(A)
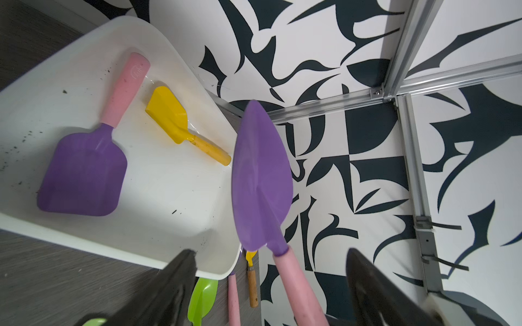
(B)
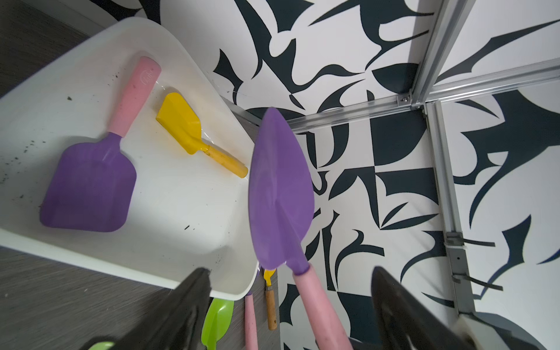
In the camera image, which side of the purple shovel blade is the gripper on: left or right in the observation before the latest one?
right

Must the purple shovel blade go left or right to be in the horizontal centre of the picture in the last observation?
right

